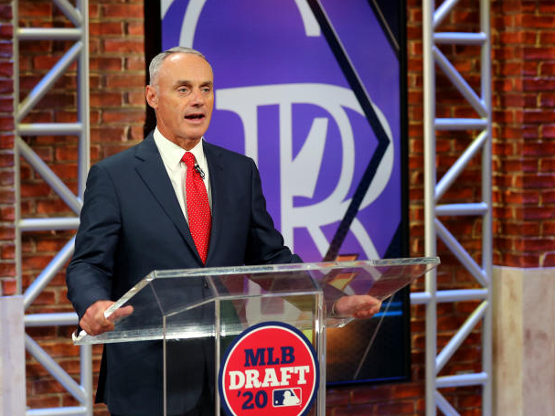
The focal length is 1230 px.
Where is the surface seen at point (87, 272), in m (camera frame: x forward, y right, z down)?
(3.31, -0.51, 0.18)

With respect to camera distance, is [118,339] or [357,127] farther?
[357,127]

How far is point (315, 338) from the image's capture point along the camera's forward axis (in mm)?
3064

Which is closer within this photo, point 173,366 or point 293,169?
point 173,366

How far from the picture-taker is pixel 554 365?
6626mm

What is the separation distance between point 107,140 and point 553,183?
240cm

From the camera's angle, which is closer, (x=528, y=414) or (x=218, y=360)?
(x=218, y=360)

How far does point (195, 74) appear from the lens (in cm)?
337

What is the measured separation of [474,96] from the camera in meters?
6.59

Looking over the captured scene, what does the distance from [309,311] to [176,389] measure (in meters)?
0.38

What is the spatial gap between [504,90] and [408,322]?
138 centimetres

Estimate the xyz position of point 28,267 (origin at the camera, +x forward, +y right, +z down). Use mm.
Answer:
(5808, -1182, 282)

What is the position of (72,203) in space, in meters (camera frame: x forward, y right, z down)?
(5.76, -0.96, -0.02)

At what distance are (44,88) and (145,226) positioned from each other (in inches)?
96.3

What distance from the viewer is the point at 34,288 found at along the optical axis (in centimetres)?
571

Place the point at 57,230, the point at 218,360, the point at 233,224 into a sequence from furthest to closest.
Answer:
the point at 57,230, the point at 233,224, the point at 218,360

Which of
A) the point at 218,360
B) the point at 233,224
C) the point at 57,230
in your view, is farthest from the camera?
the point at 57,230

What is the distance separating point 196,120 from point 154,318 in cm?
68

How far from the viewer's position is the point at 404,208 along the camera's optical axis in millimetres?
6430

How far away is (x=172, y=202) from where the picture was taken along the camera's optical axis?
3.42 metres

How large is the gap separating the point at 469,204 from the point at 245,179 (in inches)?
129

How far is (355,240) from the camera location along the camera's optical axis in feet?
20.8

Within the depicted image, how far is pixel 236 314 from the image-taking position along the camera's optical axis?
296 cm
